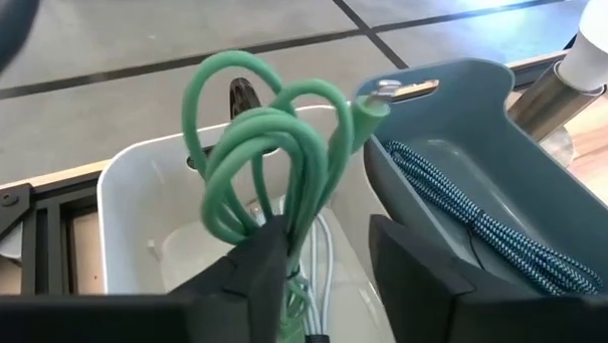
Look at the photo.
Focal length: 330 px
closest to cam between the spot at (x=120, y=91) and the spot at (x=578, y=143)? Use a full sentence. In the comparison between the spot at (x=120, y=91) and the spot at (x=578, y=143), the closer to the camera is the spot at (x=578, y=143).
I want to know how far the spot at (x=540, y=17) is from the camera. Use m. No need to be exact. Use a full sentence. The spot at (x=540, y=17) is at a depth of 2.5 meters.
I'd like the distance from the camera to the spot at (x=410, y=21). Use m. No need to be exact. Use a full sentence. Judging by eye, the spot at (x=410, y=21) is 2.3 meters from the camera.
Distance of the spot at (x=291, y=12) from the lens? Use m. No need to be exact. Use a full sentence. From where the picture was taken, the spot at (x=291, y=12) is about 2.2 meters away.
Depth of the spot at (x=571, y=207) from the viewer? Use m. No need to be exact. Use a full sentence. In this image, the depth of the spot at (x=571, y=207) is roughly 0.2 meters.
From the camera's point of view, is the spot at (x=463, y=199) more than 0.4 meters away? no
